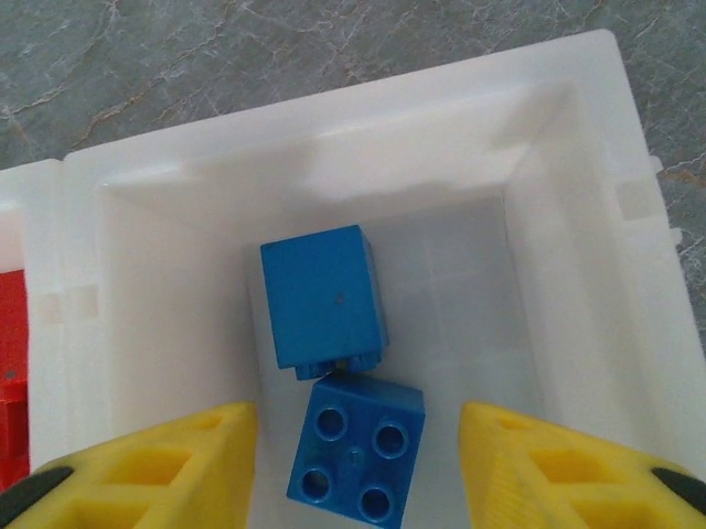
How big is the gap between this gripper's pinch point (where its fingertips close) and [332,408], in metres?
0.023

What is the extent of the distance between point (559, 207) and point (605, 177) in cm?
2.1

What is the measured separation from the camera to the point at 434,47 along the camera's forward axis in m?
0.172

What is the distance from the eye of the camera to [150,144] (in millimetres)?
93

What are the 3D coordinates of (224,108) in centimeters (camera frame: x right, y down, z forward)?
(-5.7, -6.5, 18.2)

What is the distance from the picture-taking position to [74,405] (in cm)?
8.9

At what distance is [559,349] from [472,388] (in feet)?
0.120

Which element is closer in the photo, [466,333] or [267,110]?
[267,110]

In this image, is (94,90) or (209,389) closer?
(209,389)

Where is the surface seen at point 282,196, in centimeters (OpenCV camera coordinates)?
(-2.1, -1.8, 12.0)

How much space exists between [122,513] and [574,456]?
0.226ft

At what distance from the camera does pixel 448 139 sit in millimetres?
99

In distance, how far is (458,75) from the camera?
0.086 meters

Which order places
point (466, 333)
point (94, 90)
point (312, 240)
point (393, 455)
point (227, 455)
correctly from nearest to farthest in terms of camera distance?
point (227, 455) < point (393, 455) < point (312, 240) < point (466, 333) < point (94, 90)

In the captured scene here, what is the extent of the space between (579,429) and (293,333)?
85 millimetres

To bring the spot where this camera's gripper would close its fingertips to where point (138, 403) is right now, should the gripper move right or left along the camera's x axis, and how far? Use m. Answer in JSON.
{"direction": "left", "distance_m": 0.047}

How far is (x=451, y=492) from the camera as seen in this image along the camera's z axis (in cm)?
14.6

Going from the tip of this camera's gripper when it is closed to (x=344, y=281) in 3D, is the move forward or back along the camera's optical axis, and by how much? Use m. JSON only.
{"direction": "forward", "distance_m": 0.035}

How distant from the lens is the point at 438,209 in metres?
0.159

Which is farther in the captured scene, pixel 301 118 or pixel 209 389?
pixel 209 389

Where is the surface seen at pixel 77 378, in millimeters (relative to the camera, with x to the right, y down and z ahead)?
(-59, 25, 89)

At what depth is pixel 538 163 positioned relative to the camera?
0.361 ft

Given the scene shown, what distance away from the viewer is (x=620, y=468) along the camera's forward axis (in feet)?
0.210

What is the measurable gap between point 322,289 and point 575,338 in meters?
0.070

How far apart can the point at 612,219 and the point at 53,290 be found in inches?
4.59

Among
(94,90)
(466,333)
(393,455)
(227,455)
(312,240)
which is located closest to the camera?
(227,455)

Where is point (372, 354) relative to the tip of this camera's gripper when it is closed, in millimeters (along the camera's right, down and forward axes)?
(4, -7, 35)
